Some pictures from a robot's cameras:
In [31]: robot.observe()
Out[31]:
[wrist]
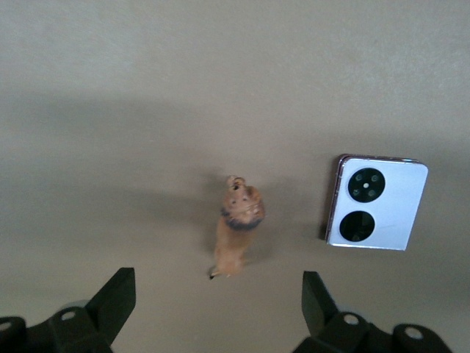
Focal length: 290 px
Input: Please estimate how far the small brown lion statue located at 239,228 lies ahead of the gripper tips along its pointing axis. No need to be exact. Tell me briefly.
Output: Roughly 37mm ahead of the tips.
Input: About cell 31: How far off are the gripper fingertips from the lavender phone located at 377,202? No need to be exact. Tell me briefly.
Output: Roughly 160mm.
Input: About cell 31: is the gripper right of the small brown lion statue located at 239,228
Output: no
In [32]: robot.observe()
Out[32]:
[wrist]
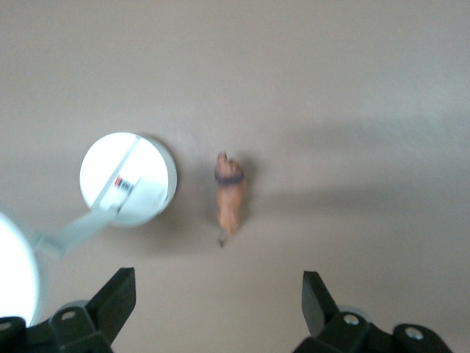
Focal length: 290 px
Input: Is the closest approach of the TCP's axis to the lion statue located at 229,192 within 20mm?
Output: no
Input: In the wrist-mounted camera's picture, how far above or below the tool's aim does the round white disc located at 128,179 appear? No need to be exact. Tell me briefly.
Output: Just 44mm up.
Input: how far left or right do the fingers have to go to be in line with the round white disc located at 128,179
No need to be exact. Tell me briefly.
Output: Best guess: 130mm left.
